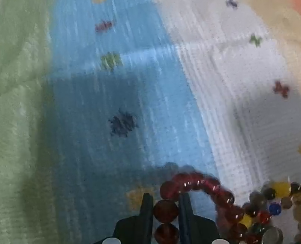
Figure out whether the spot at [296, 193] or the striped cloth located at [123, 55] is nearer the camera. spot at [296, 193]
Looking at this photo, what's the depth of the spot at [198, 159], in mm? 162
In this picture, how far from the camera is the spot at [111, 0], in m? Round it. 0.24
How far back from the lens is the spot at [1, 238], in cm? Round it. 13
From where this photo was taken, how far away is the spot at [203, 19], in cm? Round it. 22
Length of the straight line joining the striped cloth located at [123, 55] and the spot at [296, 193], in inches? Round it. 7
